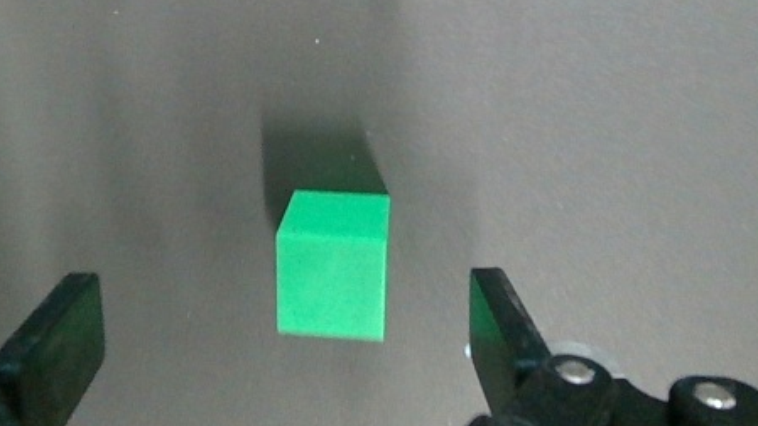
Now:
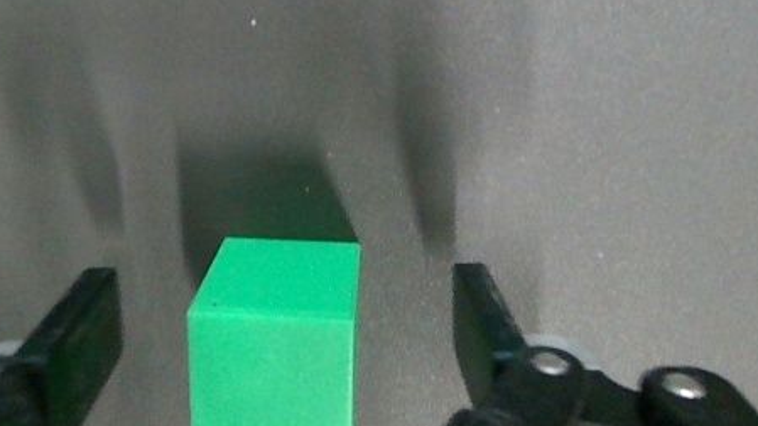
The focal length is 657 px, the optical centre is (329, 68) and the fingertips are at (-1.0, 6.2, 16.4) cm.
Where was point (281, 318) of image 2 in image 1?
[336, 240]
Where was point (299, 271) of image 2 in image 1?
[348, 211]
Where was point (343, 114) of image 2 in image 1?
[378, 105]
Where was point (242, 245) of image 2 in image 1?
[307, 195]
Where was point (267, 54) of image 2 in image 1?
[326, 63]
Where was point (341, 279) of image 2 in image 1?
[377, 218]
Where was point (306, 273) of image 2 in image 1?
[353, 212]
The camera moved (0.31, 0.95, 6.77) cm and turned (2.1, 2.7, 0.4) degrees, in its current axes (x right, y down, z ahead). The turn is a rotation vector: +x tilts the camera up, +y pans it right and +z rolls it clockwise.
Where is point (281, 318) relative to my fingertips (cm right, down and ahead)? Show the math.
Same point in image 1: (336, 240)
Lens distortion: small
Without the rotation = (336, 240) rotated by (-2.1, -2.7, -0.4) degrees = (306, 266)
Shift in y = 266 - 318 = -52 px
Pixels from centre = 266 - 68 = 198 px
Depth = (focal length × move down - pixels from centre × move ahead) / shift = (657 × 0.95 - 198 × 6.77) / (-52) = (624.15 - 1340.46) / (-52) = -716.31 / (-52) = 13.8 cm
Right of the camera = (x - centre x) × depth / focal length = (281 - 329) × 13.8 / 657 = -1.0 cm
Down from the camera = (y - centre y) × depth / focal length = (318 - 68) × 13.8 / 657 = 5.3 cm
From the fingertips = (right, down, depth) - fingertips = (-1.0, 5.3, 13.8) - (-1.0, 6.2, 16.4) = (0.0, -0.9, -2.6) cm
Would the fingertips close on that exact spot? maybe
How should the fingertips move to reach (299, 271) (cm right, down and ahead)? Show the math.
Same point in image 1: (348, 211)
Lens distortion: small
Without the rotation = (348, 211) rotated by (-2.1, -2.7, -0.4) degrees = (318, 236)
Shift in y = 236 - 271 = -35 px
Pixels from centre = 236 - 68 = 168 px
Depth = (focal length × move down - pixels from centre × move ahead) / shift = (657 × 0.95 - 168 × 6.77) / (-35) = (624.15 - 1137.36) / (-35) = -513.21 / (-35) = 14.7 cm
Right of the camera = (x - centre x) × depth / focal length = (299 - 329) × 14.7 / 657 = -0.7 cm
Down from the camera = (y - centre y) × depth / focal length = (271 - 68) × 14.7 / 657 = 4.5 cm
From the fingertips = (right, down, depth) - fingertips = (-0.7, 4.5, 14.7) - (-1.0, 6.2, 16.4) = (0.3, -1.7, -1.7) cm
Would the fingertips close on that exact spot? maybe
